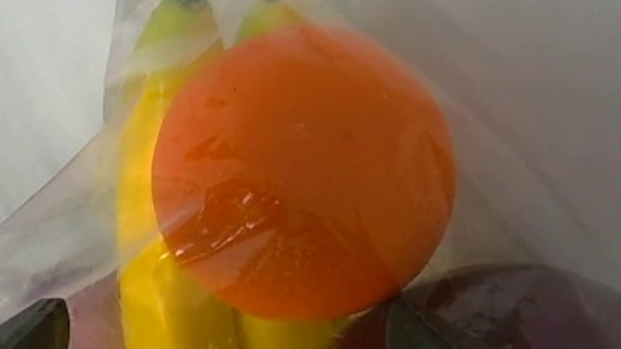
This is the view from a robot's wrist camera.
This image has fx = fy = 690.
Prompt: Which direction on screen, down or up, brings the orange located at (306, 164) to the banana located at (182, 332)?
Response: Down

Prompt: Horizontally in the image, which side of the gripper is the orange located at (306, 164) on?
Response: Right

Prompt: Should the robot shift its gripper right or left to make more space between the gripper and the banana?
Response: Right

